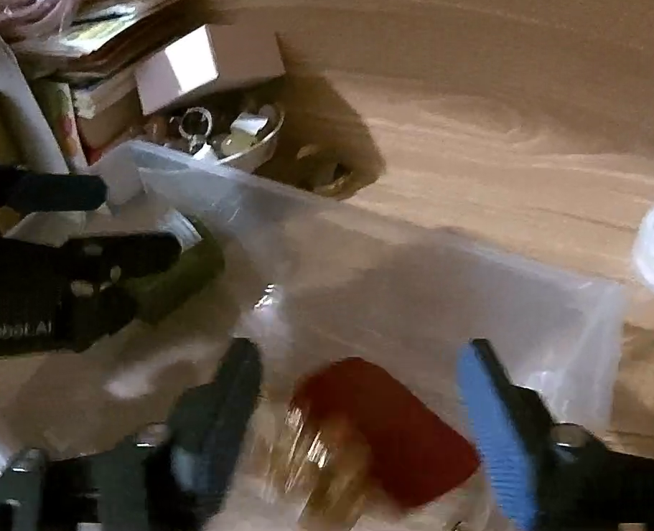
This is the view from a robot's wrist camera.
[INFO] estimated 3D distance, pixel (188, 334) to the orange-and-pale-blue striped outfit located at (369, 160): not in view
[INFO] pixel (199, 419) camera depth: 8.2 centimetres
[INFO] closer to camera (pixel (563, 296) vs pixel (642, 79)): pixel (563, 296)
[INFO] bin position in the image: (581, 339)
